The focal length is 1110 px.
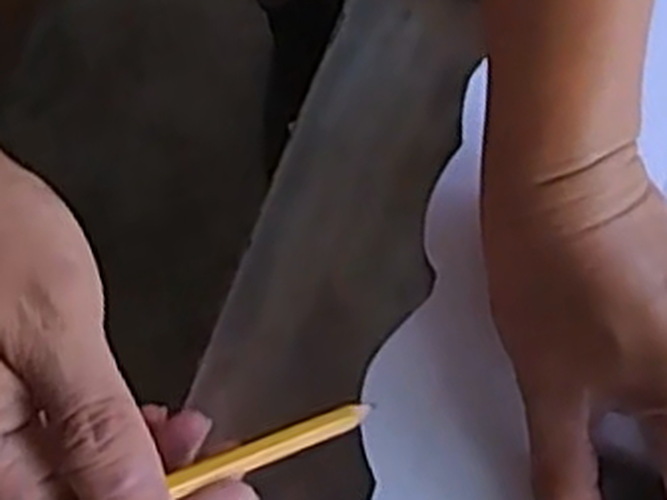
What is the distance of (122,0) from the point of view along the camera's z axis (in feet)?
4.115

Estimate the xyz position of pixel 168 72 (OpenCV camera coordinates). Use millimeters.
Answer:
(-182, -199, 1237)

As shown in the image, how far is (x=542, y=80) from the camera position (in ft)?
1.079

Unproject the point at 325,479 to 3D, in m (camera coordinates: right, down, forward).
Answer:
(-0.002, 0.078, 0.391)

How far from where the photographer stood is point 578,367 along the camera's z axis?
33.7cm

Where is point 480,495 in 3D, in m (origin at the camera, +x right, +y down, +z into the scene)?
(0.051, 0.082, 0.383)

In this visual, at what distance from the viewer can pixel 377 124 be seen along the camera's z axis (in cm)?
43.6

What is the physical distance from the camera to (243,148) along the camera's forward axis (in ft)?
3.994

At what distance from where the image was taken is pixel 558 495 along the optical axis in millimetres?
354

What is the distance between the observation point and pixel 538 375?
0.353 m

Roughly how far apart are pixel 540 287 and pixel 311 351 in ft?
0.339

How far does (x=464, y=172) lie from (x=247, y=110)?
2.793 feet

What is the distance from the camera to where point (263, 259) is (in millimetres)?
425

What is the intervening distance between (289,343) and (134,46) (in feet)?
2.914

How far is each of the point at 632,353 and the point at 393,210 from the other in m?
0.127

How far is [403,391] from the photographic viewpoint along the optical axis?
0.393m
